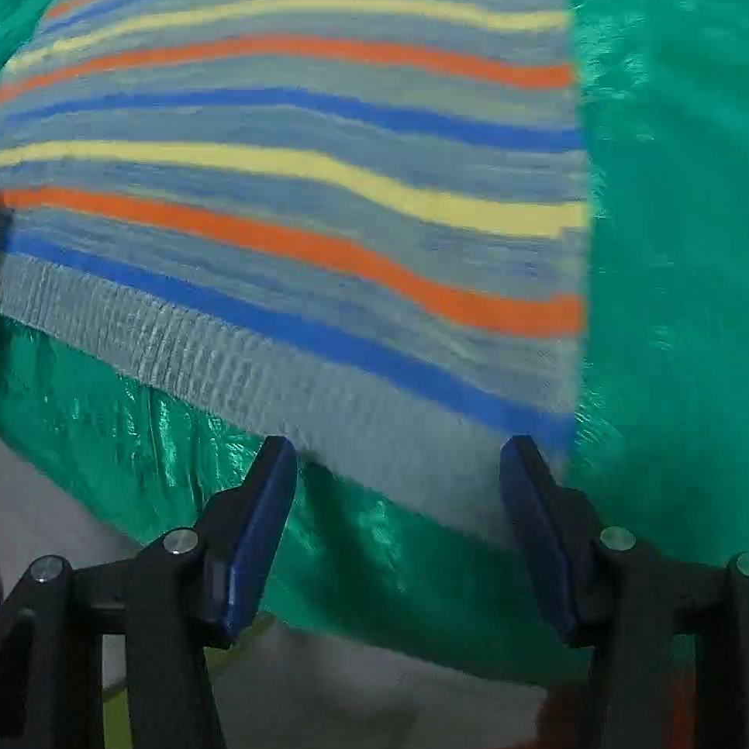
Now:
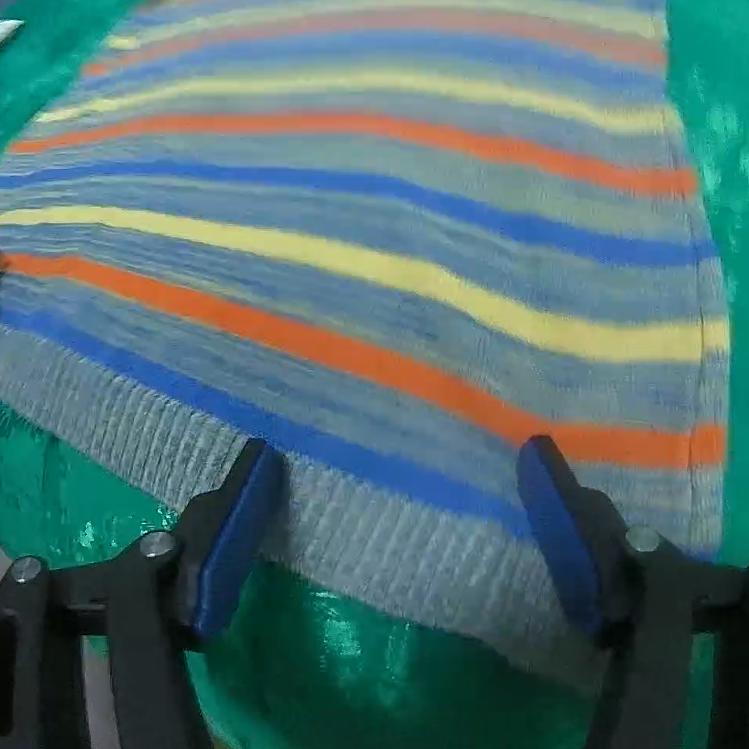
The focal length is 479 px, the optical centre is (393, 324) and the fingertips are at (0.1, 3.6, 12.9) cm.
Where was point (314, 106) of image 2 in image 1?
[239, 30]
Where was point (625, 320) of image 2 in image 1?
[492, 197]
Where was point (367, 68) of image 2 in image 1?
out of view
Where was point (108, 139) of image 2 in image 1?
[68, 79]
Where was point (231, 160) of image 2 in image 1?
[170, 86]
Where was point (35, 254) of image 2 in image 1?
[19, 189]
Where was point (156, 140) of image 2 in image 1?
[109, 76]
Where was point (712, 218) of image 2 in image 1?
[584, 109]
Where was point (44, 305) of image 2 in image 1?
[33, 231]
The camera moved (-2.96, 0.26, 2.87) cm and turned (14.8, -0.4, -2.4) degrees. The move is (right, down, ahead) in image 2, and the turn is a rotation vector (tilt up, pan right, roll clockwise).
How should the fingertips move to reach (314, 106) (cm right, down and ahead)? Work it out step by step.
Same point in image 1: (239, 30)
Lens distortion: too large to triangulate
Depth by eye ≈ 16.6 cm
Right of the camera ≈ -3.0 cm
Down from the camera ≈ -8.2 cm
Offset = (right, down, depth) - fingertips = (-3.0, -8.2, 16.6) - (0.1, 3.6, 12.9) = (-3.1, -11.8, 3.7) cm
Would closing now pinch that exact spot? no
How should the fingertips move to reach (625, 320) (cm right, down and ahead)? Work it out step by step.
Same point in image 1: (492, 197)
Lens distortion: too large to triangulate
Depth by eye ≈ 11.2 cm
Right of the camera ≈ 5.9 cm
Down from the camera ≈ -0.1 cm
Offset = (right, down, depth) - fingertips = (5.9, -0.1, 11.2) - (0.1, 3.6, 12.9) = (5.8, -3.7, -1.7) cm
Would closing now pinch that exact spot? no
